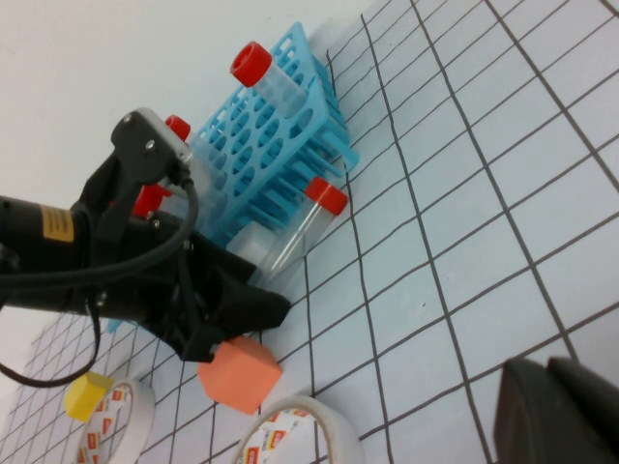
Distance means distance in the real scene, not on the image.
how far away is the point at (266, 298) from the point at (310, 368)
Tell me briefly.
Approximately 5.6 centimetres.

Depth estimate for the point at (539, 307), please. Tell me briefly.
Roughly 26.3 centimetres from the viewpoint.

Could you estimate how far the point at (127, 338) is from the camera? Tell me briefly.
The depth is 57.7 centimetres.

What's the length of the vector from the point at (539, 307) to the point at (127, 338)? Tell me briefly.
Roughly 42.5 centimetres.

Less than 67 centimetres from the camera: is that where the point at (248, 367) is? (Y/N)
Y.

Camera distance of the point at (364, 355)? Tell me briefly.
Its depth is about 32.8 centimetres.

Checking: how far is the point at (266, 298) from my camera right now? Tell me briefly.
It's about 38.2 centimetres away.

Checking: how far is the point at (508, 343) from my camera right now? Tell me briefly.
Close to 26.5 centimetres.

